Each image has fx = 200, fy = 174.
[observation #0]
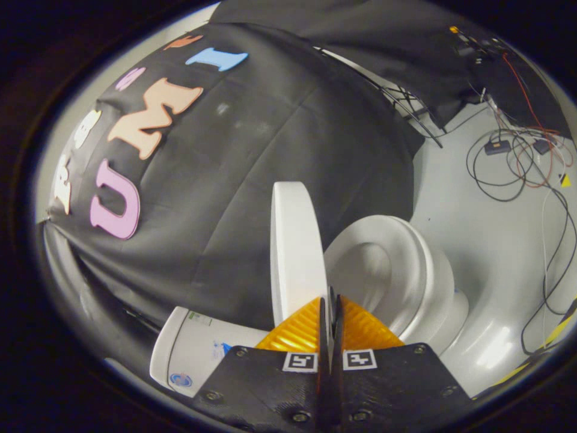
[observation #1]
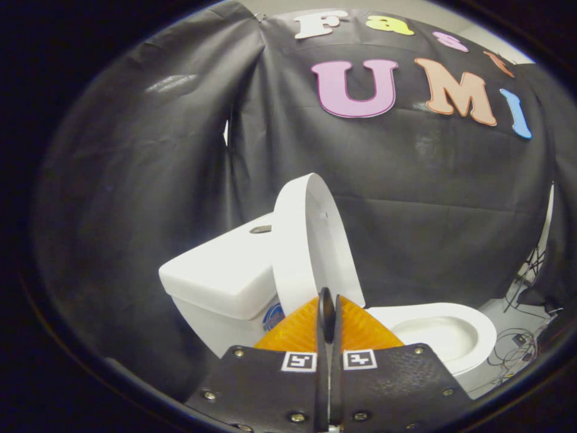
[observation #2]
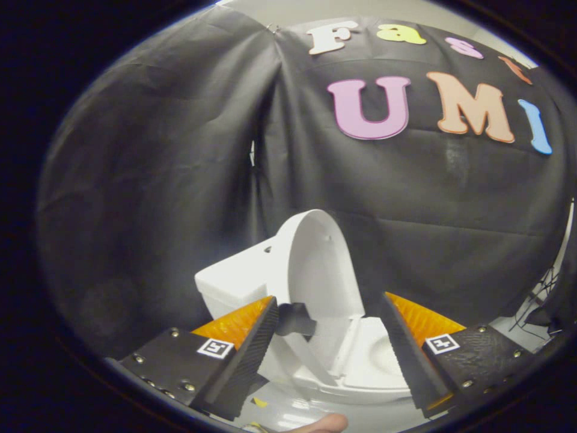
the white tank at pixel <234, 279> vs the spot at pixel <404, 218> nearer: the white tank at pixel <234, 279>
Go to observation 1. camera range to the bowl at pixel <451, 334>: 29.7 centimeters
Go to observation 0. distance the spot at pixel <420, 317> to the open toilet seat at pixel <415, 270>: 7.3 centimeters
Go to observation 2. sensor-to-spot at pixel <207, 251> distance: 67.0 centimeters
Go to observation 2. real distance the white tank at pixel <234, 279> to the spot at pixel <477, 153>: 84.6 centimeters
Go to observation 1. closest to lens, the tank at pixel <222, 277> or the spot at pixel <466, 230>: the tank at pixel <222, 277>
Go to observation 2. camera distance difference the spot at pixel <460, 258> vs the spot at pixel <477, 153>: 8.7 centimeters
